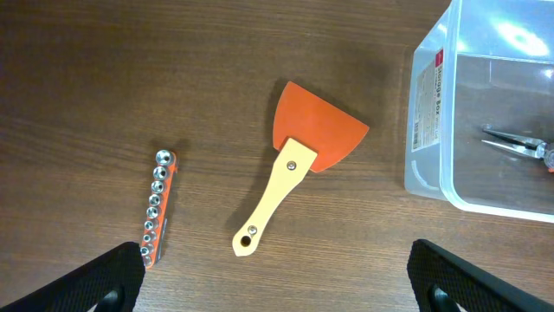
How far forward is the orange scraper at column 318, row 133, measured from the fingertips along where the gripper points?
I'd say 0.202 meters.
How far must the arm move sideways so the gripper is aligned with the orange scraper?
0.043 meters to the right.
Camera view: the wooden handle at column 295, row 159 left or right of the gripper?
The wooden handle? right.
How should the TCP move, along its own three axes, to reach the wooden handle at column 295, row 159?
In the end effector's frame, the offset from the fingertips to the wooden handle at column 295, row 159 is 0.019 meters to the right, 0.057 meters down and 0.185 meters forward.
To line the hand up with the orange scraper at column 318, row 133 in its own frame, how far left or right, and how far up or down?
It's 0.043 meters to the right and 0.035 meters down in the gripper's frame.
